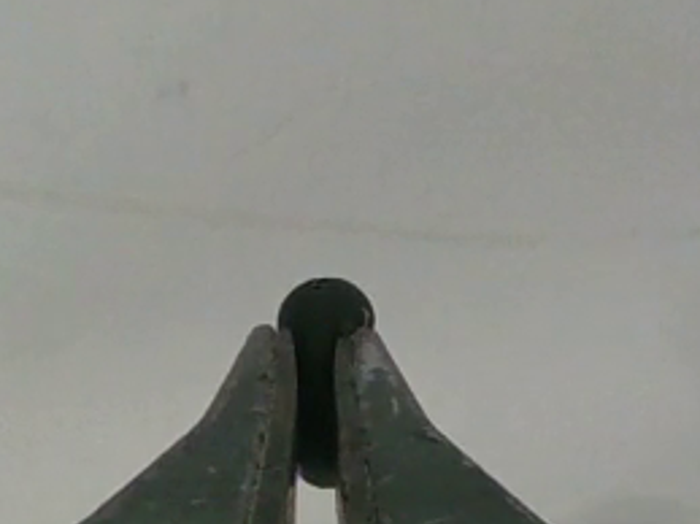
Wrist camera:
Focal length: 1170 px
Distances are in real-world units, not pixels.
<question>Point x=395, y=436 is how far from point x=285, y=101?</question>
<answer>18.7 cm</answer>
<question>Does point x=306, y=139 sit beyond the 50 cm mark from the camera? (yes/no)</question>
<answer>no</answer>
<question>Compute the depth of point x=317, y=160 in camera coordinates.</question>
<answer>28.8 cm</answer>
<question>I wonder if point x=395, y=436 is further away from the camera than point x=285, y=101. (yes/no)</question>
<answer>no</answer>
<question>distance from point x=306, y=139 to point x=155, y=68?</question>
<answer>4.1 cm</answer>
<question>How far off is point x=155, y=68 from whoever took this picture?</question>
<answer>27.5 cm</answer>
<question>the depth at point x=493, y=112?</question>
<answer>29.4 cm</answer>
